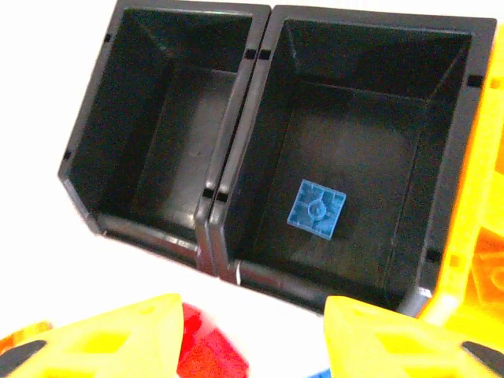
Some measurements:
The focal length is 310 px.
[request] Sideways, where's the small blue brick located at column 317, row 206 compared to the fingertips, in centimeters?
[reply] right: 4.4 centimeters
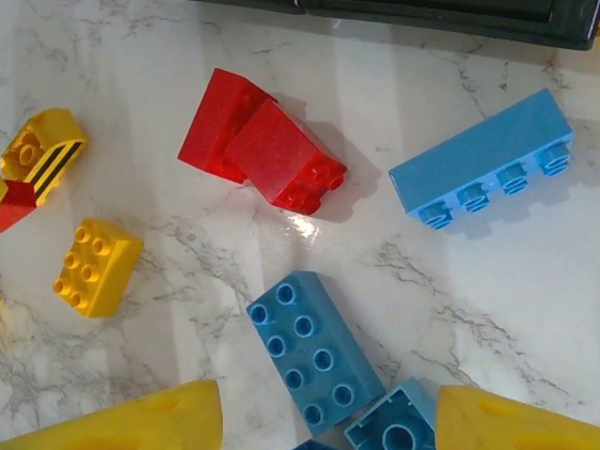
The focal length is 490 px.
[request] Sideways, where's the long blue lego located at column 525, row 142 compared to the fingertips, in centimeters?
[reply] right: 6.8 centimeters
